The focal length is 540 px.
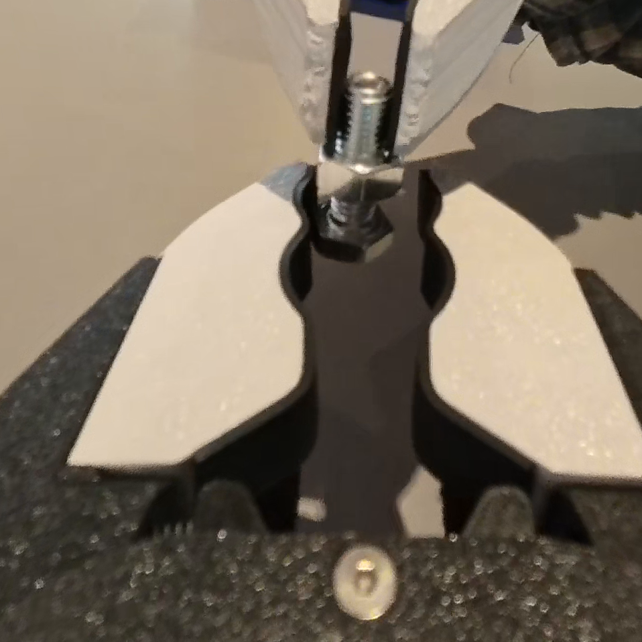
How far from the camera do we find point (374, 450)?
230mm

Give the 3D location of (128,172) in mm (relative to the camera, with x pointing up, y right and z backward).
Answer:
(83, -101, -288)

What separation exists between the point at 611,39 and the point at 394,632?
266 mm

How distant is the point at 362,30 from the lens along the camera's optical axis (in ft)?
1.271

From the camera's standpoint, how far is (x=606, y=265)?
0.958 ft

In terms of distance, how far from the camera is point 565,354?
77 mm

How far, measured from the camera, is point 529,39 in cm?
40.7

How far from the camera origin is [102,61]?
0.332m

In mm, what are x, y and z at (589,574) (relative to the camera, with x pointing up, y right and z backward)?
(-23, 25, -54)

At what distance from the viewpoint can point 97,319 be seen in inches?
3.39

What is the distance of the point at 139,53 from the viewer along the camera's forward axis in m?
0.341

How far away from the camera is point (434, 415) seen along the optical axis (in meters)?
0.074

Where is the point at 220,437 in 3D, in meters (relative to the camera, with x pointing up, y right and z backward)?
(-0.013, -0.012, -0.071)
